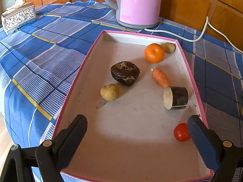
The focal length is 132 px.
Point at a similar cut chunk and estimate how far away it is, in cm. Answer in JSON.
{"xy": [176, 98], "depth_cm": 17.4}
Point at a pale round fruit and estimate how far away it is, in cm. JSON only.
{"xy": [110, 92], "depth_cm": 18.1}
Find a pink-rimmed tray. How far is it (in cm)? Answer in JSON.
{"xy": [145, 121], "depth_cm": 17.8}
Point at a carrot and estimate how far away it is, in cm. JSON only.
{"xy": [160, 77], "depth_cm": 22.4}
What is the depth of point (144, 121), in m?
0.178
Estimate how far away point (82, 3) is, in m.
0.594
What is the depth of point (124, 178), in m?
0.118
